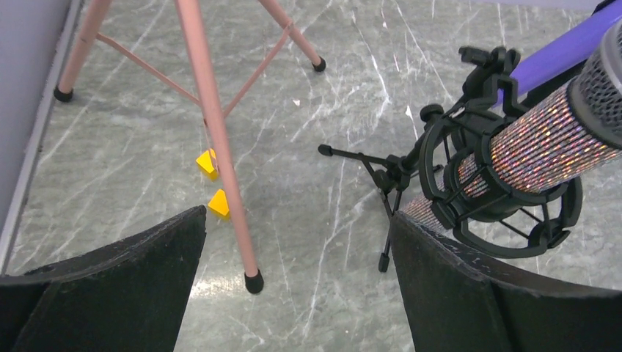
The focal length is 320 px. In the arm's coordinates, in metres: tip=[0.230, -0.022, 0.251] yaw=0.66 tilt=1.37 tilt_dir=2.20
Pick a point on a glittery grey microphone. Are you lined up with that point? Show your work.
Glittery grey microphone: at (562, 139)
Spot straight below the gripper: (272, 289)
Offset right in the image ≈ 0.109 m
Offset up in the image ≈ 0.025 m
Image right, in the arm's axes = (cos(yaw), sin(yaw)) = (cos(0.66), sin(0.66)) = (0.790, 0.613)
Image up, in the arm's axes = (-sin(yaw), cos(yaw)) = (-0.613, 0.790)
Move = offset right · image right + offset up · image up = 0.109 · (0.790, 0.613) + 0.025 · (-0.613, 0.790) = (0.071, 0.087) m
Goal = tip + move = (0.230, -0.022) + (0.071, 0.087) = (0.301, 0.065) m
Length of the move = √(0.071² + 0.087²) = 0.112 m
Lined up (within 0.02 m)? 0.112 ≥ 0.02, so no
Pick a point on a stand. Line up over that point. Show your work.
Stand: at (251, 273)
Spot straight below the gripper: (272, 289)
Offset right in the image ≈ -0.023 m
Offset up in the image ≈ 0.011 m
Image right, in the arm's axes = (cos(yaw), sin(yaw)) = (cos(0.66), sin(0.66)) = (0.790, 0.613)
Image up, in the arm's axes = (-sin(yaw), cos(yaw)) = (-0.613, 0.790)
Move = offset right · image right + offset up · image up = -0.023 · (0.790, 0.613) + 0.011 · (-0.613, 0.790) = (-0.025, -0.005) m
Goal = tip + move = (0.230, -0.022) + (-0.025, -0.005) = (0.205, -0.027) m
Length of the move = √((-0.025)² + (-0.005)²) = 0.025 m
Already lined up (within 0.02 m)? 0.025 ≥ 0.02, so no
